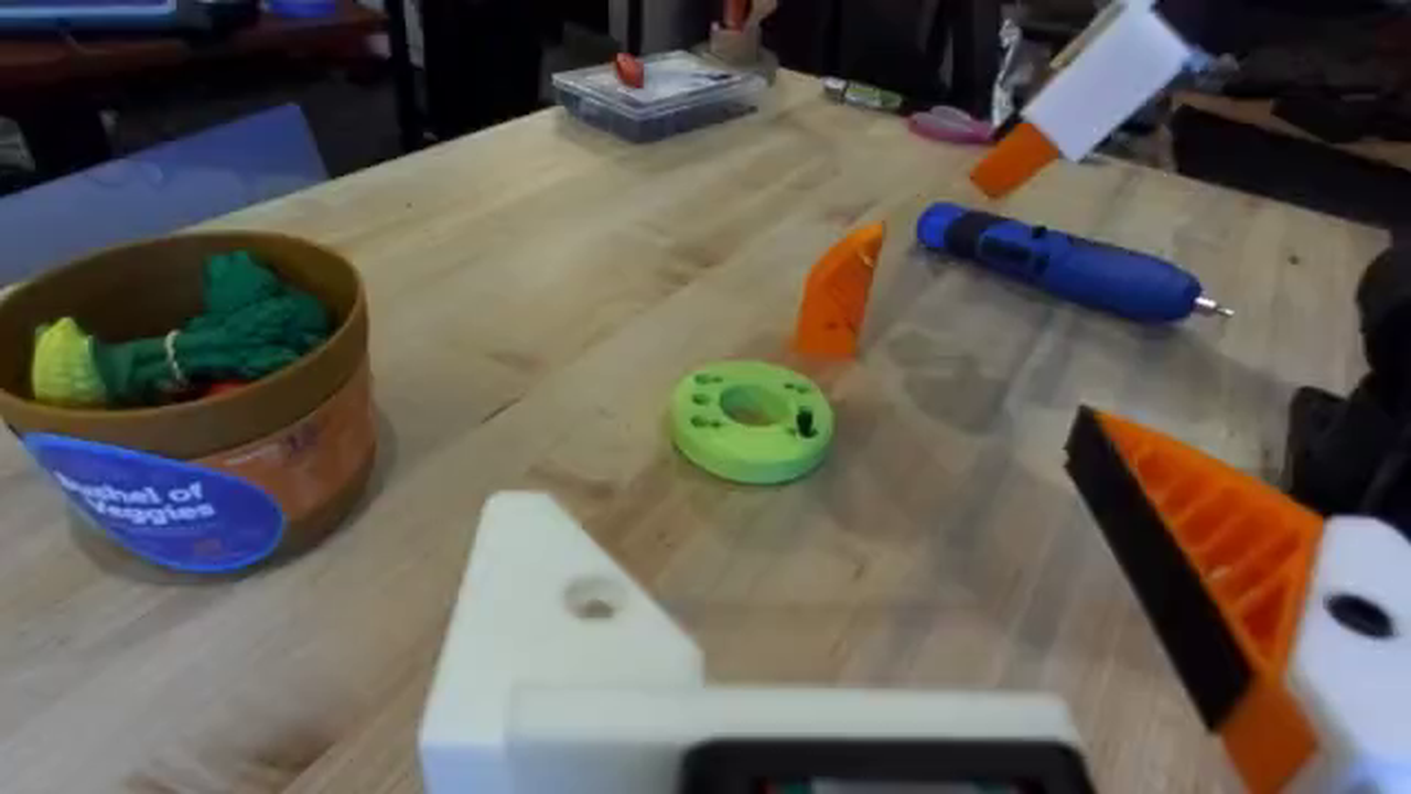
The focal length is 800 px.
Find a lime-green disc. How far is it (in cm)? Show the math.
Location: (752, 411)
Opposite edges: (671, 423), (832, 423)
Size in pixels = 832 - 671 = 161 px
Real size ≈ 8.6 cm
Distance from the camera = focal length * real size / size in pixels = 800 * 8.6 / 161 = 42.7 cm
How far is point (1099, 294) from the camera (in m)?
0.587
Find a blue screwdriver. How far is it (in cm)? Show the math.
Location: (1114, 279)
Opposite edges: (917, 223), (1231, 313)
Size in pixels = sqrt((1231 - 917)^2 + (313 - 223)^2) = 327 px
Real size ≈ 24.3 cm
Distance from the camera = focal length * real size / size in pixels = 800 * 24.3 / 327 = 59.4 cm
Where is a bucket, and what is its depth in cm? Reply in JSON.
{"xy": [212, 481], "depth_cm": 30.1}
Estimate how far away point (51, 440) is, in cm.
27.7
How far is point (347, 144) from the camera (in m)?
2.851
